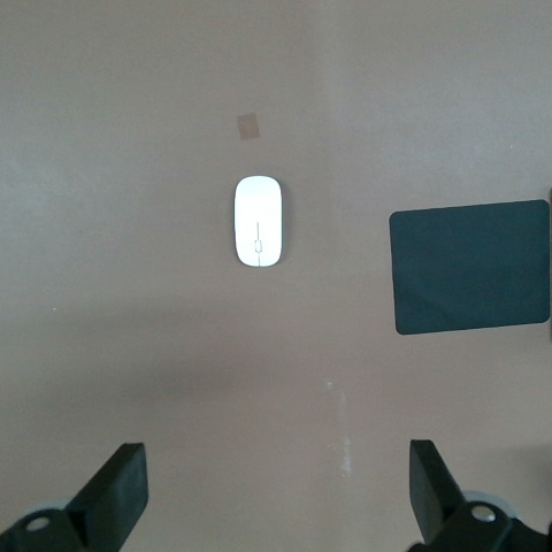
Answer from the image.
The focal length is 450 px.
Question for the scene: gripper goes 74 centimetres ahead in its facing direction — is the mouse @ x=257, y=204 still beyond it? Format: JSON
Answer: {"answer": false}
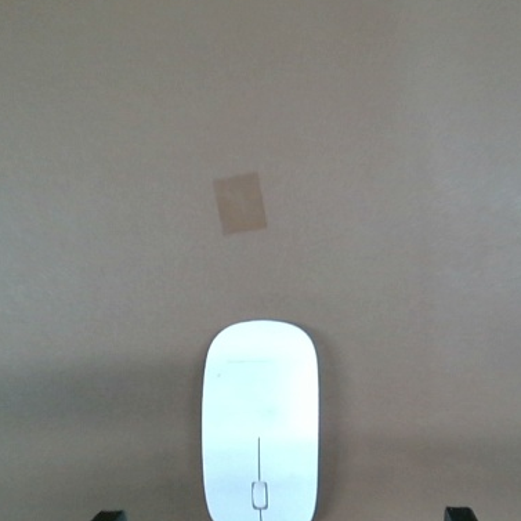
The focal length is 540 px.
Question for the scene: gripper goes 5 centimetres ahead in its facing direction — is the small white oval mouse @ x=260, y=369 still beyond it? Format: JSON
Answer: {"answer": true}
